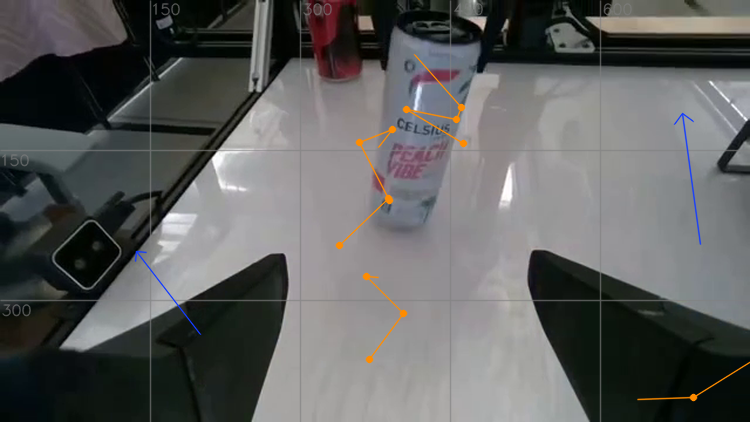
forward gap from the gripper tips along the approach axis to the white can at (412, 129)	16.0 centimetres
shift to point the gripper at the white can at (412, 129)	right by 1.5 centimetres, then up by 1.7 centimetres
